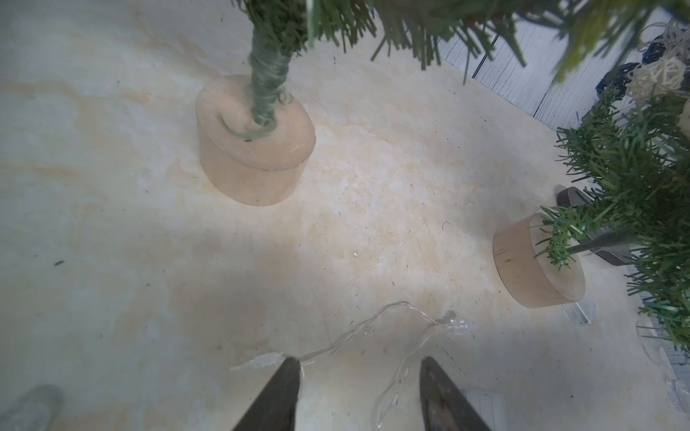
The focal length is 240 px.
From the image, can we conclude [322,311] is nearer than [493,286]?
Yes

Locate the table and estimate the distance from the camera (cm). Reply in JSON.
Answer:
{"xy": [112, 224], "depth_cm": 14.7}

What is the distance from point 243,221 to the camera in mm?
184

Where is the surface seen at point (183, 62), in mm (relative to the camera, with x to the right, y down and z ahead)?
(-146, -134, 207)

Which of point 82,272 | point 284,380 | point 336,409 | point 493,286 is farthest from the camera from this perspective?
point 493,286

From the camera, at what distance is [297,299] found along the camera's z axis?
0.182 m

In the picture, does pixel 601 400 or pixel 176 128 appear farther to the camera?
pixel 601 400

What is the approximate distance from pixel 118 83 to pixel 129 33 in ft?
0.165

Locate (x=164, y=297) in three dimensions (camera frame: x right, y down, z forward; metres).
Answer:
(-0.115, 0.039, 0.146)

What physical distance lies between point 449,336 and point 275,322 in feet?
0.549

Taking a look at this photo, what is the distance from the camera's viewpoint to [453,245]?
287 millimetres

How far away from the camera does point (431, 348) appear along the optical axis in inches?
8.74

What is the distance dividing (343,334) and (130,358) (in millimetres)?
128

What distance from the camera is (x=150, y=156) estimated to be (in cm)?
17.0

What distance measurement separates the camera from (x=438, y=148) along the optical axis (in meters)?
0.348

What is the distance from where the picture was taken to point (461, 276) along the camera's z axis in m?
0.275

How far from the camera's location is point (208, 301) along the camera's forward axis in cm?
15.6

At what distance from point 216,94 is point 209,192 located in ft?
0.209
